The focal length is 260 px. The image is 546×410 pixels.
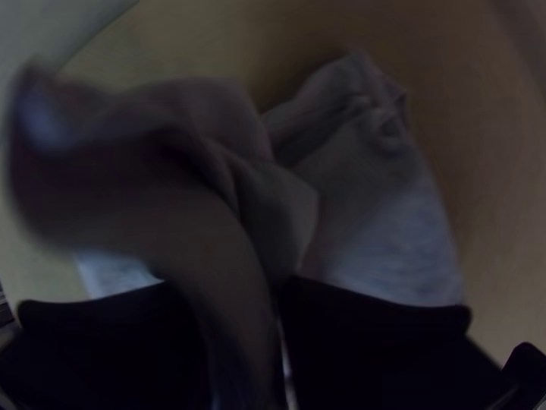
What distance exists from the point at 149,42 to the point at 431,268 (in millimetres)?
308

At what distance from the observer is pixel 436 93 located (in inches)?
6.80

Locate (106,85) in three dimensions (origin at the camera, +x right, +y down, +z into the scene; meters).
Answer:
(-0.161, -0.121, 0.201)

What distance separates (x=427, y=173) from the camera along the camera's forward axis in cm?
17.2

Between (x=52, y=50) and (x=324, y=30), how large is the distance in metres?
0.30

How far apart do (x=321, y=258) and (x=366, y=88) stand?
4.80 inches

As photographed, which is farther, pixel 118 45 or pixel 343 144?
pixel 118 45

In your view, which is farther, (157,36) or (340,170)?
(157,36)

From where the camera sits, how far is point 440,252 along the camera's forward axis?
0.550ft

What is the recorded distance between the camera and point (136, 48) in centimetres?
19.4

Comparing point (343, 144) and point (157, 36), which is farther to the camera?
point (157, 36)

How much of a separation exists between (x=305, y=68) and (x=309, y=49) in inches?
0.75

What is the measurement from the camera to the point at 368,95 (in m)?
0.16

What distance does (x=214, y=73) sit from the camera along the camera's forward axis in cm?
19.0

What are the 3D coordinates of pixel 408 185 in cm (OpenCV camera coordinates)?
(9.6, -1.4, 16.7)

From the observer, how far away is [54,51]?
18.4 centimetres

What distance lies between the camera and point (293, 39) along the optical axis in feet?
0.60

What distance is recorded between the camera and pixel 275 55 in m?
0.19

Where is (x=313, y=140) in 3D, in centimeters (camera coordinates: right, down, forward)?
(2.7, -4.2, 16.8)

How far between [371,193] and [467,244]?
10.7cm

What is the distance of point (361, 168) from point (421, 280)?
9.4 centimetres
